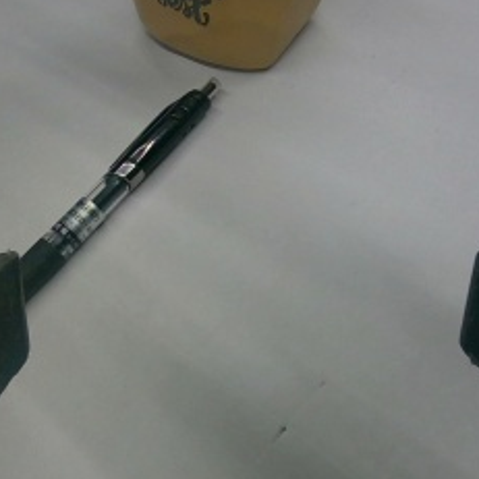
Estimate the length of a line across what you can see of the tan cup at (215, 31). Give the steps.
True size ≈ 6.8 cm
Opposite edges: (148, 31), (299, 31)
Apparent size = 299 - 148 = 151 px
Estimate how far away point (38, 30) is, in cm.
23.7
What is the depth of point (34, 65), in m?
0.222
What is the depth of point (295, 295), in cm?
14.7
